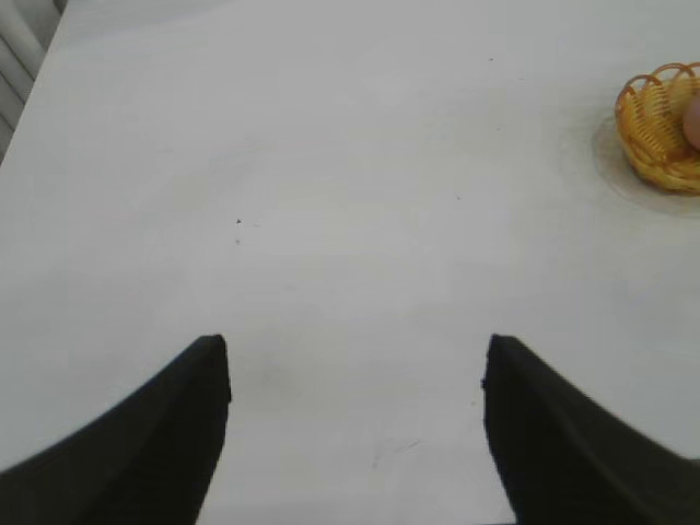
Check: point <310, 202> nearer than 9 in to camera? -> no
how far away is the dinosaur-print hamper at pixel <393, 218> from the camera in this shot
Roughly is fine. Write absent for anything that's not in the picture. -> absent
